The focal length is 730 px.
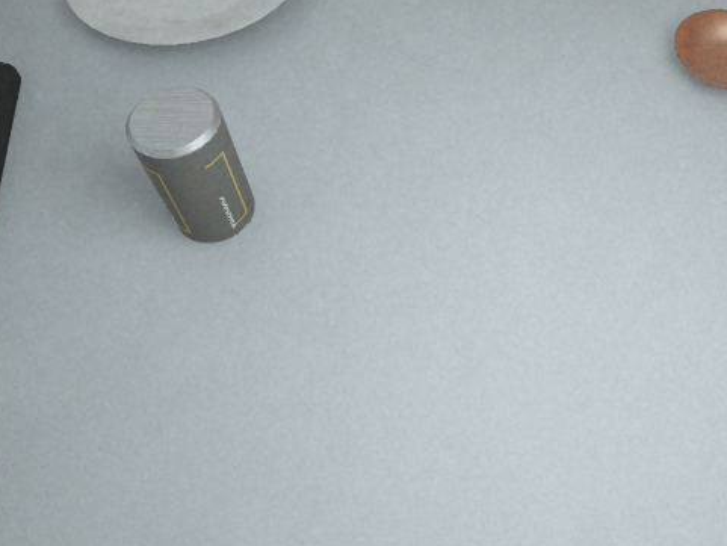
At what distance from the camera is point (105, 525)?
0.52 metres

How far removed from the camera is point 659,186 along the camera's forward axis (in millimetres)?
602

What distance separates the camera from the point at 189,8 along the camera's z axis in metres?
0.75

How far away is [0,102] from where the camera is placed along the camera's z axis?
2.296ft

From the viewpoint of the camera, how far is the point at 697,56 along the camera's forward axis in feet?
2.18

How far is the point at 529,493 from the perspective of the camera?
0.50 metres

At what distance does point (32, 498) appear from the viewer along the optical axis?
533 mm

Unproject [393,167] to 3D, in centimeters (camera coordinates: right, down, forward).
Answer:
(2.7, -9.3, 63.8)

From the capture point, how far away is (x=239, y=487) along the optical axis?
0.52 metres

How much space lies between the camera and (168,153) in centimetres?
51.2
